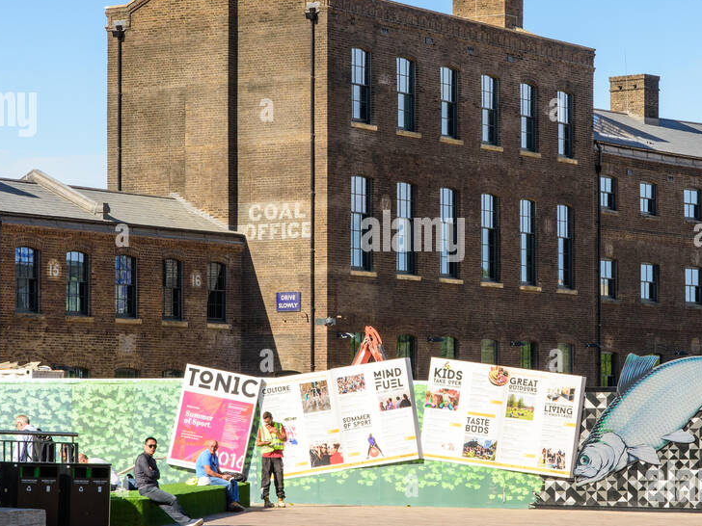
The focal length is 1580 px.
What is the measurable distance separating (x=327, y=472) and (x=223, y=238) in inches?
598

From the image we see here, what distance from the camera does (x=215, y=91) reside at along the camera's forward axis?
1837 inches

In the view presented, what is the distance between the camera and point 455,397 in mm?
30089

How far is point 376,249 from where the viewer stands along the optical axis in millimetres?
45607

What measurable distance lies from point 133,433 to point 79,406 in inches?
55.1

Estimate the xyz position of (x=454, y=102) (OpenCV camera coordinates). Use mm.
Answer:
(3157, -4889, 48161)

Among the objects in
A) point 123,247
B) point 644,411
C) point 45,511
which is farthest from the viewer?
point 123,247

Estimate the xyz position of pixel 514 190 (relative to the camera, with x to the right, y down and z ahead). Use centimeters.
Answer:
(517, -231, 4996)

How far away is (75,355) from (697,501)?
19.5 metres

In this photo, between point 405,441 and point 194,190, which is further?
point 194,190

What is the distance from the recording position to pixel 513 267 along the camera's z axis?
49.8 metres

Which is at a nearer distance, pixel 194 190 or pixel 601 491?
pixel 601 491

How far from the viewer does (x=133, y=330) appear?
43182 mm

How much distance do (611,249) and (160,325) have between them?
1776 centimetres

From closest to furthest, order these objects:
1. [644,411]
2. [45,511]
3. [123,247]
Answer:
[45,511] < [644,411] < [123,247]

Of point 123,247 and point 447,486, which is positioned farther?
point 123,247

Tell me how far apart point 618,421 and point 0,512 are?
43.2 feet

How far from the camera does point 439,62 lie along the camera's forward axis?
47.5m

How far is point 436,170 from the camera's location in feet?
155

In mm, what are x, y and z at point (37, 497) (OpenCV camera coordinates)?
(-4276, 3202, 21726)

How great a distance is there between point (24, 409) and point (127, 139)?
16.7 metres

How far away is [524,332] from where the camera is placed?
5005cm

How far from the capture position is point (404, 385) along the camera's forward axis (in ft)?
100
